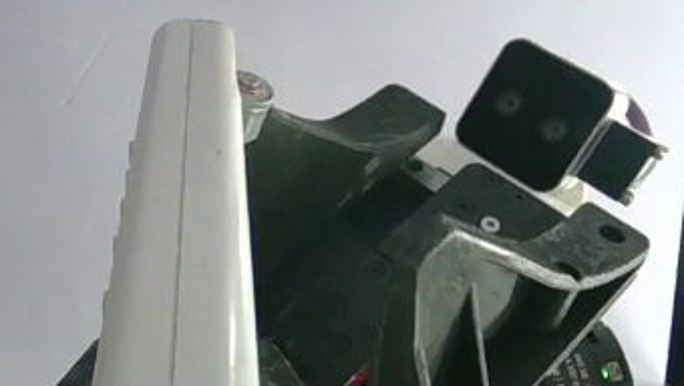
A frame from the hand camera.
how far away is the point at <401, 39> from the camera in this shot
Looks like 82.0 centimeters.
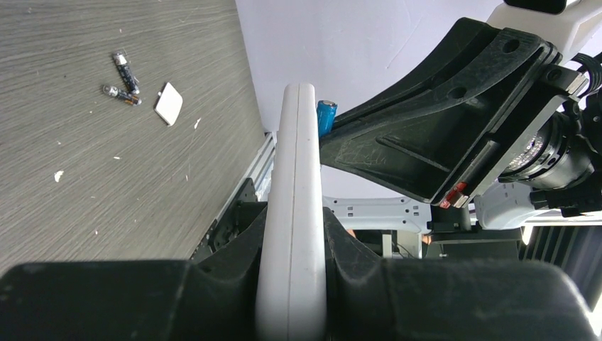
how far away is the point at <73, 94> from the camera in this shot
Looks like 26.9 centimeters.
